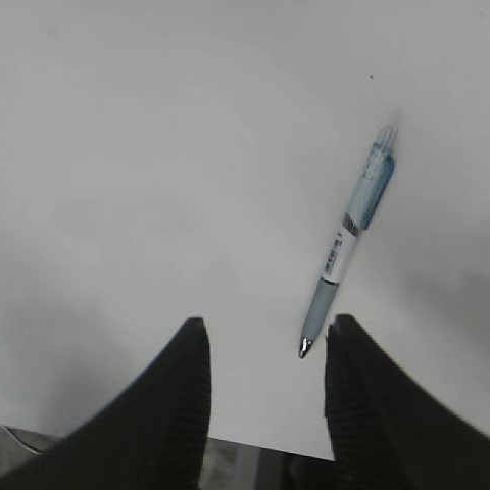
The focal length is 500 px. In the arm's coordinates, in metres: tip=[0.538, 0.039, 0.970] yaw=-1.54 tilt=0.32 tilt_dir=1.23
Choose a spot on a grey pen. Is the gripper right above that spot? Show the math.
Grey pen: pixel (380, 165)
Where the gripper would land: (351, 176)
Error right in the picture ≈ 0.016 m
Error up in the picture ≈ 0.009 m
Picture right, in the arm's axes = (cos(yaw), sin(yaw)) = (cos(-1.54), sin(-1.54)) = (0.031, -1.000)
Picture up, in the arm's axes = (-sin(yaw), cos(yaw)) = (1.000, 0.031)
Move = error right × picture right + error up × picture up = 0.016 × (0.031, -1.000) + 0.009 × (1.000, 0.031) = (0.009, -0.016) m
Goal = tip + move = (0.538, 0.039) + (0.009, -0.016) = (0.547, 0.023) m
Length of the move = √(0.009² + (-0.016)²) = 0.018 m
Lined up (within 0.02 m)? 0.018 < 0.02, so yes
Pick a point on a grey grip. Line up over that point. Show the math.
Grey grip: pixel (325, 291)
Where the gripper would land: (351, 176)
Error right in the picture ≈ -0.010 m
Error up in the picture ≈ -0.066 m
Picture right, in the arm's axes = (cos(yaw), sin(yaw)) = (cos(-1.54), sin(-1.54)) = (0.031, -1.000)
Picture up, in the arm's axes = (-sin(yaw), cos(yaw)) = (1.000, 0.031)
Move = error right × picture right + error up × picture up = -0.010 × (0.031, -1.000) + (-0.066) × (1.000, 0.031) = (-0.066, 0.008) m
Goal = tip + move = (0.538, 0.039) + (-0.066, 0.008) = (0.472, 0.047) m
Length of the move = √((-0.066)² + 0.008²) = 0.066 m
Lined up before the move (within 0.02 m)? 0.066 ≥ 0.02, so no
